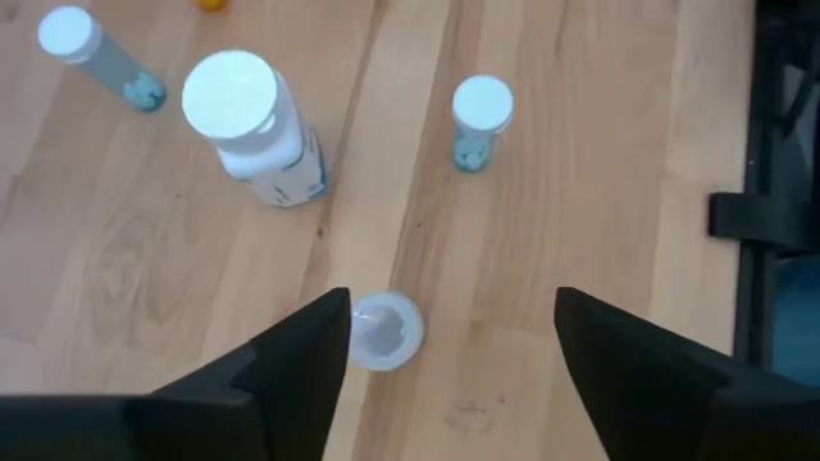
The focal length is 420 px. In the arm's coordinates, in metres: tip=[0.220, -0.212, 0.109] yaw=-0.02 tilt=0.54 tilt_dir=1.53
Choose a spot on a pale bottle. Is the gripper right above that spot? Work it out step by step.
Pale bottle: at (386, 329)
Going straight down, the gripper lands at: (429, 310)
Gap right in the picture ~ -0.021 m
Gap up in the picture ~ -0.008 m
Picture right, in the arm's axes = (cos(yaw), sin(yaw)) = (cos(-0.02), sin(-0.02)) = (1.000, -0.020)
Picture up, in the arm's axes = (-sin(yaw), cos(yaw)) = (0.020, 1.000)
Move = gap right * picture right + gap up * picture up = -0.021 * (1.000, -0.020) + (-0.008) * (0.020, 1.000) = (-0.021, -0.008) m
New position = tip + move = (0.220, -0.212) + (-0.021, -0.008) = (0.199, -0.220) m
Distance to move = sqrt((-0.021)**2 + (-0.008)**2) = 0.022 m
Lined up (within 0.02 m)? 0.022 >= 0.02, so no
